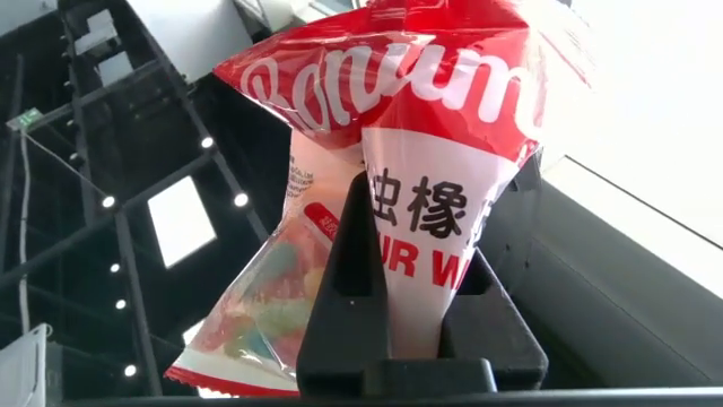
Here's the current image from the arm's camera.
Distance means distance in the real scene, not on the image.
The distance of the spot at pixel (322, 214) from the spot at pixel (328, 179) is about 0.012 m.
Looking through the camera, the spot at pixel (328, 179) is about 0.122 m away.
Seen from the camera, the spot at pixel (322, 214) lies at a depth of 0.122 m.
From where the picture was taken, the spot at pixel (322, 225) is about 0.122 m away.
